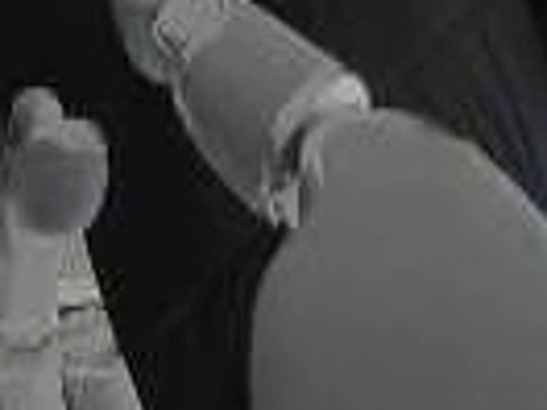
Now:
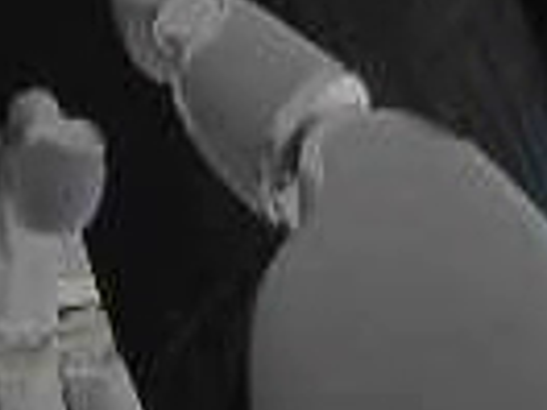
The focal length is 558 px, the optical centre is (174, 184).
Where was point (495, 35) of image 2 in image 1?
[496, 24]
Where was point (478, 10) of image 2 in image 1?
out of view
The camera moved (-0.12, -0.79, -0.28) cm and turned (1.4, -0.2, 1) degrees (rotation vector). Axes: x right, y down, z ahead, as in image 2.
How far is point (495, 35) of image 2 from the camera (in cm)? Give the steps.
Match in image 1: (496, 24)
Lens distortion: too large to triangulate
Depth ≈ 256.4 cm
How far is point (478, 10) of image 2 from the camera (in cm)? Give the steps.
Match in image 1: out of view, so can't triangulate
Depth ≈ 245.6 cm
